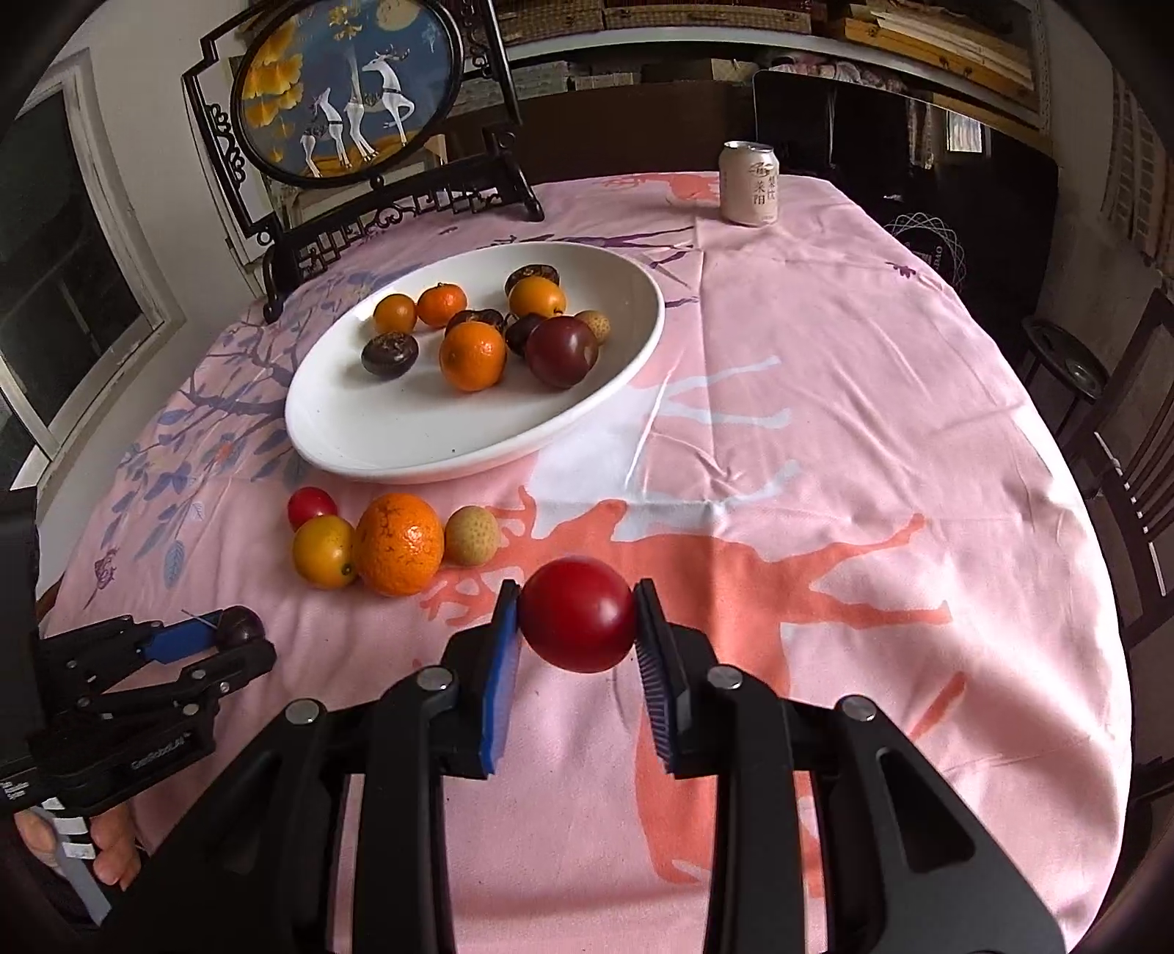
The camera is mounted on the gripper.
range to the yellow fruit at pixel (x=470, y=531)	18.5 cm.
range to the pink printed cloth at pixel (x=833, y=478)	19.1 cm.
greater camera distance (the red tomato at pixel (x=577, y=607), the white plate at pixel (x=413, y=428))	The white plate.
